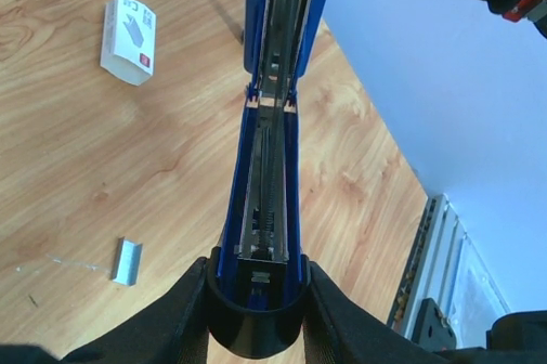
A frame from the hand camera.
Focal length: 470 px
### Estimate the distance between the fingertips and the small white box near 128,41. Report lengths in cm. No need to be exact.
22 cm

